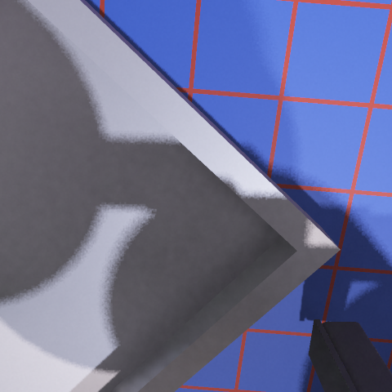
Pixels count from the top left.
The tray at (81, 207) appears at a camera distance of 11 centimeters.
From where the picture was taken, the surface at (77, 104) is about 10 centimeters away.
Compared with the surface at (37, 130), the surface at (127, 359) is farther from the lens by 2 centimeters.
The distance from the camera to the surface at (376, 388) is 9 centimeters.
